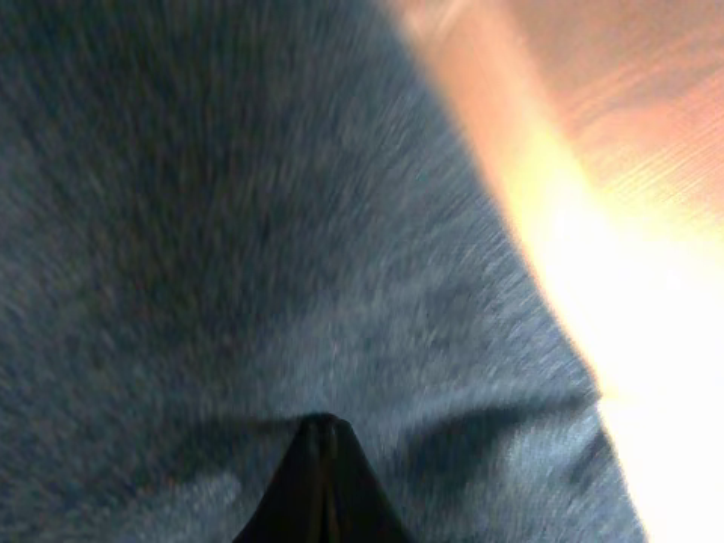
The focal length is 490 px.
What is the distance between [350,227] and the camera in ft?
0.568

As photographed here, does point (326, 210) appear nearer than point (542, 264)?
Yes

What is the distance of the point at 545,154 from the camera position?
0.196 metres

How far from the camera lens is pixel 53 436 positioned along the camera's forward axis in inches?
6.02

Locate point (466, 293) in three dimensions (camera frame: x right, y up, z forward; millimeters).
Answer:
(40, -8, 193)

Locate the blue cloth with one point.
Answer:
[148,227]

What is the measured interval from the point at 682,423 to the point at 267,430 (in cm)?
20.1

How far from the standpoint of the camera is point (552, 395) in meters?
0.210

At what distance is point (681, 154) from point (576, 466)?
14.1 cm

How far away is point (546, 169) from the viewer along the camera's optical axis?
7.78 inches

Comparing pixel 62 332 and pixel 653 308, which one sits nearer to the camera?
pixel 62 332

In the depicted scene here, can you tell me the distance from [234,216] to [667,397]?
0.216 metres

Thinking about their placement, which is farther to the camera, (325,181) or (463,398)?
(463,398)

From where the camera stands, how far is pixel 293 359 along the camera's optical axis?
17.2cm

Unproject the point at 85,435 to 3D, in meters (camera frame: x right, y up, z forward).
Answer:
(-0.092, -0.054, 0.156)

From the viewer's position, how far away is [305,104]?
0.161 metres

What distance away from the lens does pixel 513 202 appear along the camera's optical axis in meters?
0.196

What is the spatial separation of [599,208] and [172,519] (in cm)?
20.4
